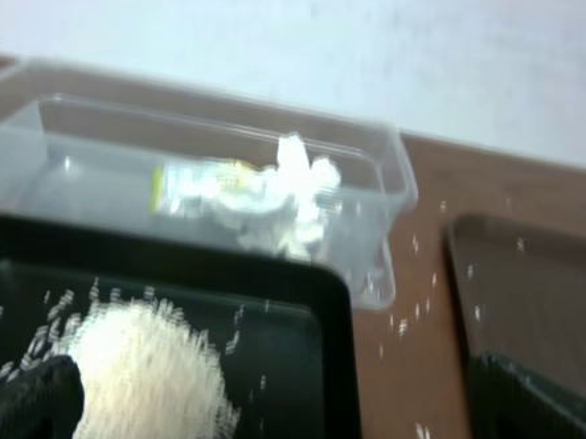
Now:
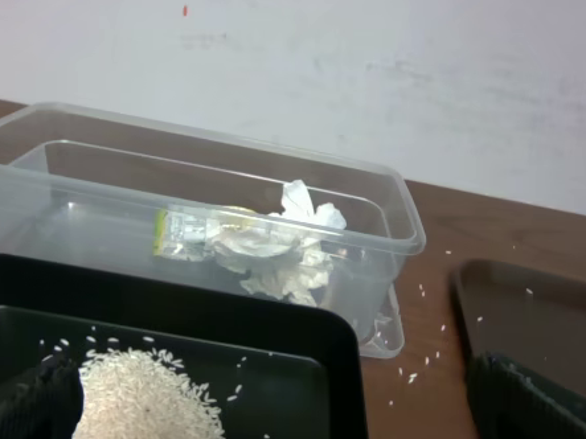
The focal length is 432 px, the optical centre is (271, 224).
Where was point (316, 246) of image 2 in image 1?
[311, 202]
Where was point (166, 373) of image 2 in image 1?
[166, 325]
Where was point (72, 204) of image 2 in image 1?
[68, 161]
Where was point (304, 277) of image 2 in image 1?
[300, 231]
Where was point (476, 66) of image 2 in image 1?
[479, 14]
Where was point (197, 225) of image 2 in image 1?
[194, 182]
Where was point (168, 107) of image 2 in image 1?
[162, 60]
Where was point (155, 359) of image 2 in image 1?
[156, 311]
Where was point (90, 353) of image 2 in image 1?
[94, 306]
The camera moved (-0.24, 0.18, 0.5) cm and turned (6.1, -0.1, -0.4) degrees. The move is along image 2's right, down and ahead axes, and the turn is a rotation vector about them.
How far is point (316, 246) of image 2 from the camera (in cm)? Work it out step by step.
In image 1: (311, 202)
Lens distortion: small
Corrected for the turn = (311, 202) rotated by (-6.1, 0.1, 0.4) degrees = (312, 248)
Shift in x = 312 - 316 = -4 px, too small to triangulate
Estimated depth ≈ 26.9 cm
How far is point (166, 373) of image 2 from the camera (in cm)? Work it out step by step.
In image 1: (166, 325)
Lens distortion: small
Corrected for the turn = (166, 325) rotated by (-6.1, 0.1, 0.4) degrees = (163, 374)
Shift in x = 163 - 166 = -3 px, too small to triangulate
Estimated depth ≈ 27.7 cm
